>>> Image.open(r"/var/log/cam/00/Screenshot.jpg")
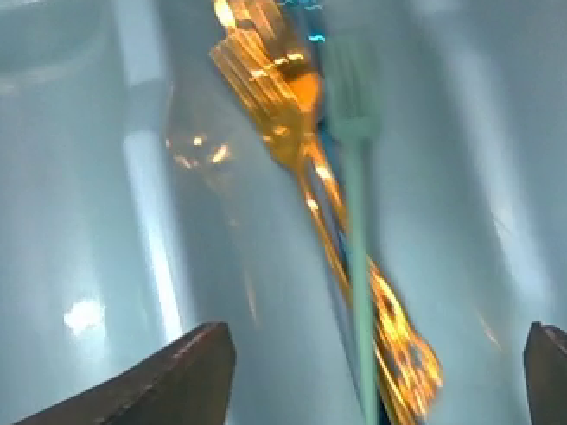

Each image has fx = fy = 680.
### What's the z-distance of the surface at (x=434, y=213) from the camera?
0.295 m

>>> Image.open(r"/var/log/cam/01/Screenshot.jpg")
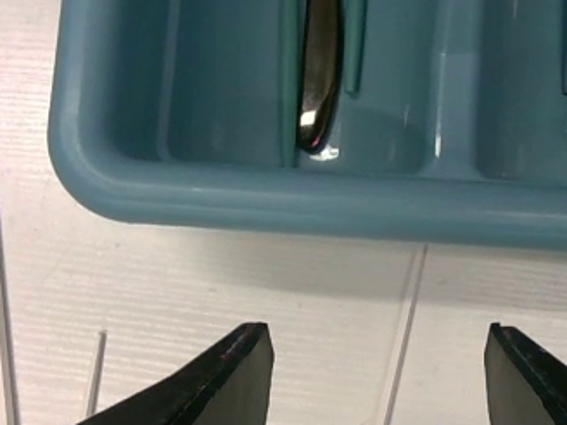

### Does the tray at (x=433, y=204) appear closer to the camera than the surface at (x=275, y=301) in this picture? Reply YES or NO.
YES

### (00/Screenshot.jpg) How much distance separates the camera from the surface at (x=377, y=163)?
0.309 m

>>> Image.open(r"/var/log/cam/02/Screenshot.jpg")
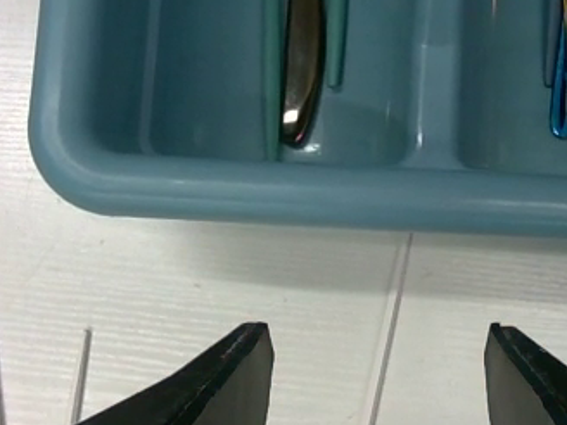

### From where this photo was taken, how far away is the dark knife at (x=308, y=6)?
0.312 m

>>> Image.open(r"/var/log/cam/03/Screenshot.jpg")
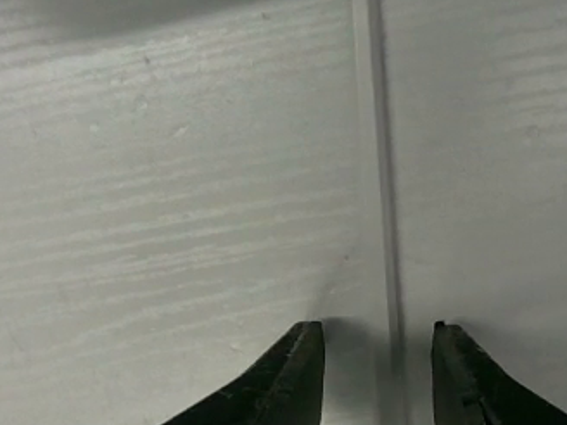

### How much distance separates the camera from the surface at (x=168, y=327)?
0.159 m

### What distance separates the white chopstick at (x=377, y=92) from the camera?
0.141 m

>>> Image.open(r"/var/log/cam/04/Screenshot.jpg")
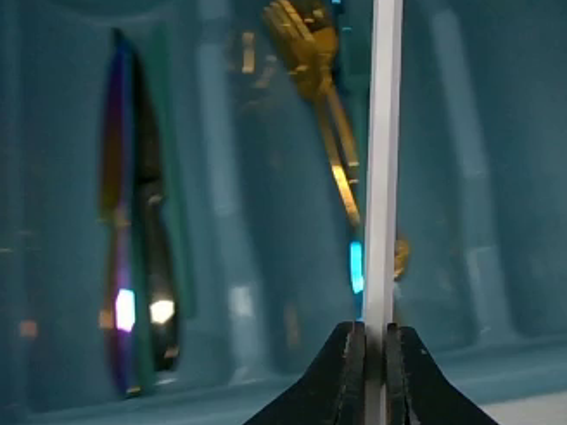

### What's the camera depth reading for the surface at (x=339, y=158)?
0.396 m

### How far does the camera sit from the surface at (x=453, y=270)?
0.352 m

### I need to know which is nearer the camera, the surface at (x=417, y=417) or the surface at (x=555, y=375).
The surface at (x=417, y=417)

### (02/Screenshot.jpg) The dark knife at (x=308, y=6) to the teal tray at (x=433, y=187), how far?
0.135 m

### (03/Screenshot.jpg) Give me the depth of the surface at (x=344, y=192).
0.145 m

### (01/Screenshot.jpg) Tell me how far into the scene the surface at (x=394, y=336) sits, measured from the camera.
0.298 m

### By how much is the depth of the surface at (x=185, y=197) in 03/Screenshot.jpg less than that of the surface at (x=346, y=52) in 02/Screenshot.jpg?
0.155 m

